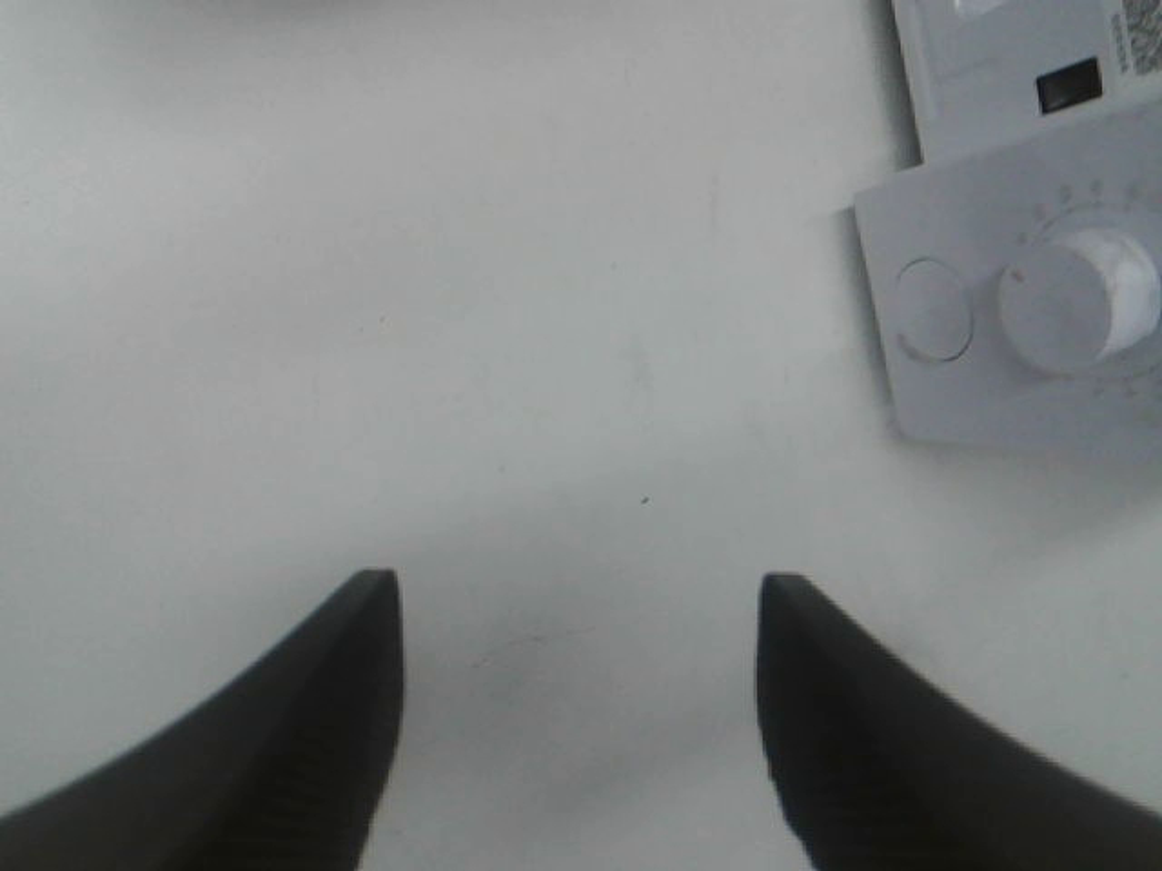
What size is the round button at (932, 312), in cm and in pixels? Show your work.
Actual span ≈ 3.6 cm
Edge pixels: (921, 260), (943, 361)
Span in the image = √((943 − 921)² + (361 − 260)²) = 103 px
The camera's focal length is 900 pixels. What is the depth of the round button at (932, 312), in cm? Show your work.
Distance from the camera = focal length × actual span ÷ span in the image = 900 × 3.6 ÷ 103 = 31.5 cm
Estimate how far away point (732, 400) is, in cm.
33.7
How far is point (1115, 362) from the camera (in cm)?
25.6
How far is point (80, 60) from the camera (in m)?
0.264
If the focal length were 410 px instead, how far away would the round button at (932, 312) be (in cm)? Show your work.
Distance from the camera = focal length × actual span ÷ span in the image = 410 × 3.6 ÷ 103 = 14.3 cm
